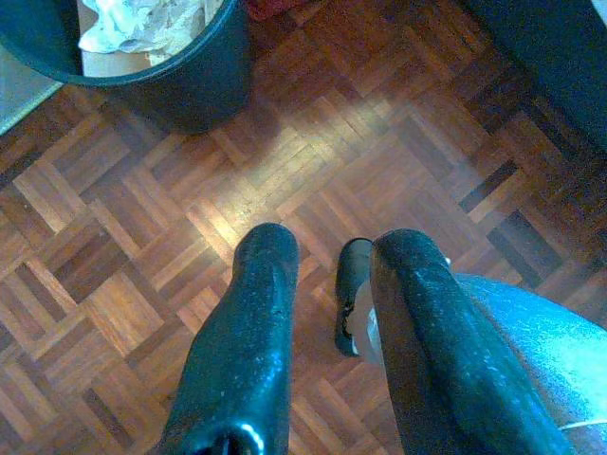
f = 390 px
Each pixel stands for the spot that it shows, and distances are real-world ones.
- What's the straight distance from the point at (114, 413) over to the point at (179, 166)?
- 0.426 meters
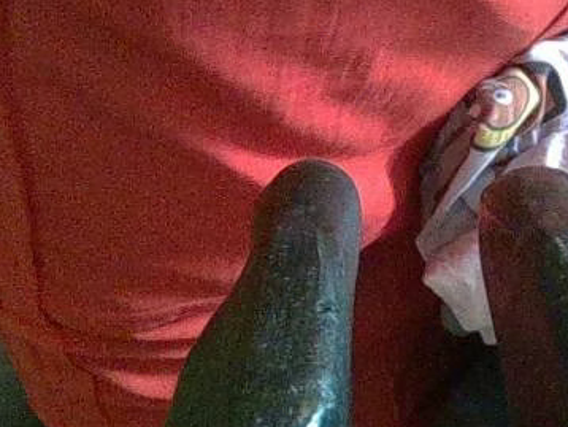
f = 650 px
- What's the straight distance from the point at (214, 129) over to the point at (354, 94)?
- 0.056 meters
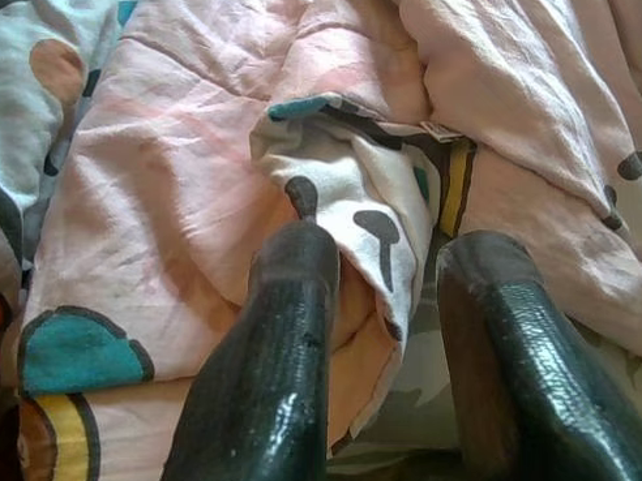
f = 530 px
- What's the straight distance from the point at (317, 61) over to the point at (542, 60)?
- 0.101 meters
